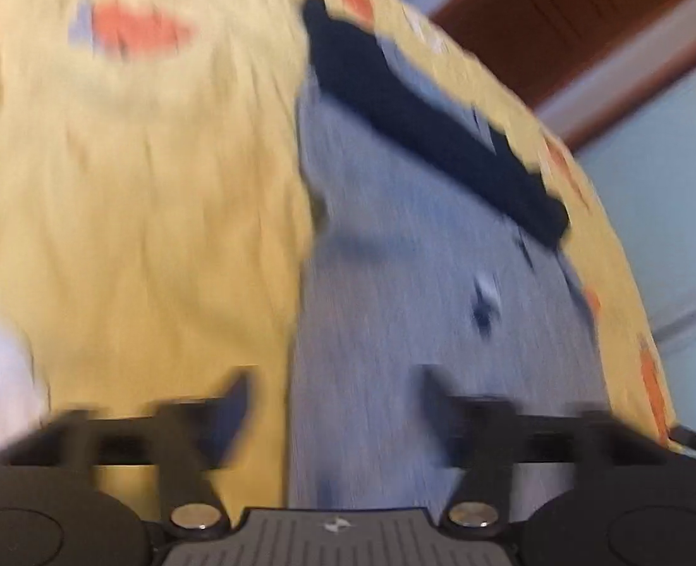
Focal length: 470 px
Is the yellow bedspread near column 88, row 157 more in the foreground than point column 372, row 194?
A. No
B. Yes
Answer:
B. Yes
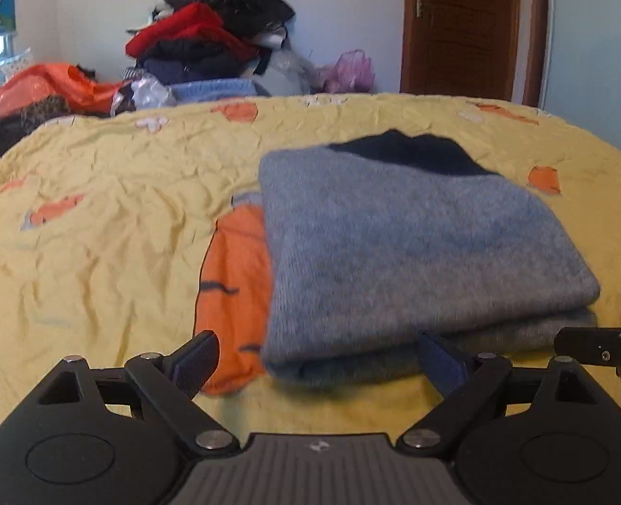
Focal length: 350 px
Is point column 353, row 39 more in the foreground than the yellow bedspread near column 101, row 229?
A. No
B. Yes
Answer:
A. No
